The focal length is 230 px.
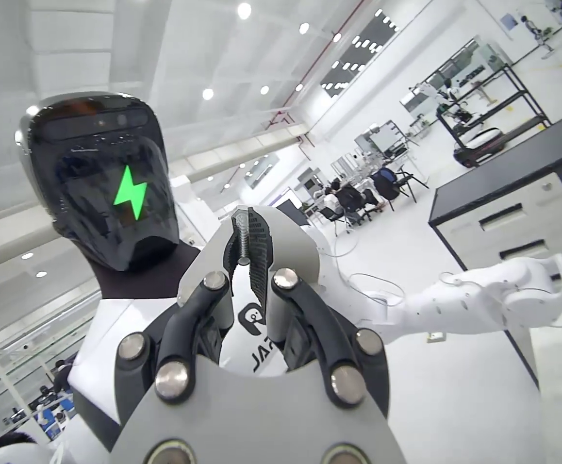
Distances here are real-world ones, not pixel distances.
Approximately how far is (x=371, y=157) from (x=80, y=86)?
5.18m

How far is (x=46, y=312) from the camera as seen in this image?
425.3cm

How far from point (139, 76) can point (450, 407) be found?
14.912 feet

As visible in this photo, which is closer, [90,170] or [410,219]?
[90,170]

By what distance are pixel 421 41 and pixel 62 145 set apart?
6.19 metres

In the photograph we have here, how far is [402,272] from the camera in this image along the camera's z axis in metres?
2.58

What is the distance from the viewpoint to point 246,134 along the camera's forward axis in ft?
20.00

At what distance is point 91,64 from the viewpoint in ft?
8.08

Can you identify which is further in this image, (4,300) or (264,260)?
(4,300)

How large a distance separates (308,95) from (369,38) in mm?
1972

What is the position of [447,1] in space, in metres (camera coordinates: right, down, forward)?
(2.988, -4.076, 3.780)

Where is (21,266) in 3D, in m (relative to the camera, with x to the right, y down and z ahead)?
(-4.457, 0.603, 3.485)

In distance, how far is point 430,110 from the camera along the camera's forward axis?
4.65 m

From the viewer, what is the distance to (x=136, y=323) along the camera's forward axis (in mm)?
241

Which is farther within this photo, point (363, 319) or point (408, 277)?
point (408, 277)

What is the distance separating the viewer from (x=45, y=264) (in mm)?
3878

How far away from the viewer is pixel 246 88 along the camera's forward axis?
461.5 cm
